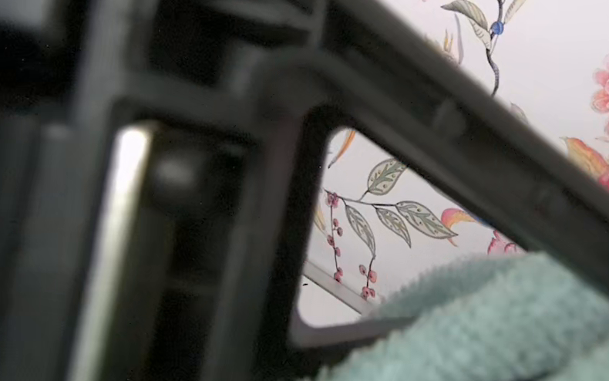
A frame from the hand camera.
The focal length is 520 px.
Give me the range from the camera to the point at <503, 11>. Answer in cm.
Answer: roughly 45.1 centimetres
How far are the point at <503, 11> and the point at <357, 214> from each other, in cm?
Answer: roughly 32.4 centimetres
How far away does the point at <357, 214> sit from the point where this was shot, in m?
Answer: roughly 0.692 metres
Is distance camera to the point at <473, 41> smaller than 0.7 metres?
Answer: yes
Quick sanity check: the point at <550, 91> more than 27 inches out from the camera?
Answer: no
